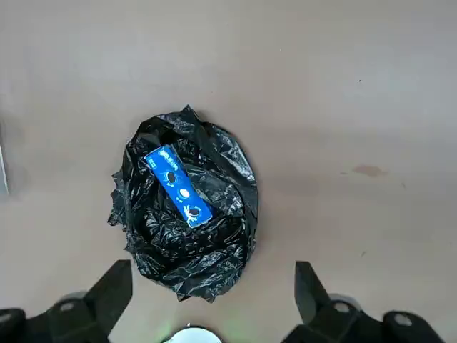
### Where's the black bag seen at [186, 222] relative to the claw, left or right?
Confirmed: left.

### Ignoring left-right and up-down, how far ahead of the fingers along the gripper's pointing direction is the black bag seen at [186, 222] in inches?
16.0 inches more.

